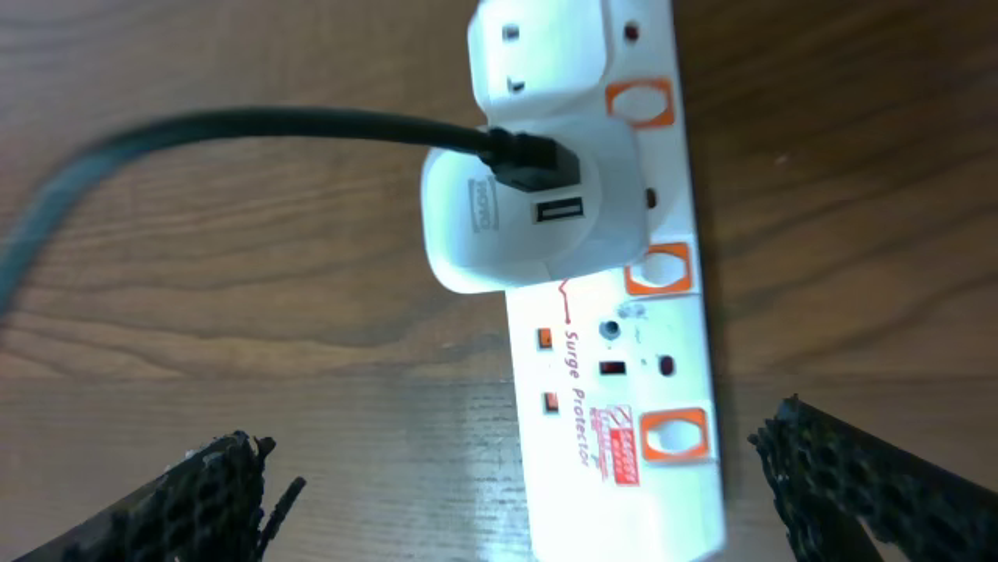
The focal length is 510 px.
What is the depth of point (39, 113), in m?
0.308
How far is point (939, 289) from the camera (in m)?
0.162
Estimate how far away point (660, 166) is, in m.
0.166
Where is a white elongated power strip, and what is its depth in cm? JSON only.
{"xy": [569, 55], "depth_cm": 16.7}
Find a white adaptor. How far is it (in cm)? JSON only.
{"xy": [515, 239], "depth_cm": 14.7}
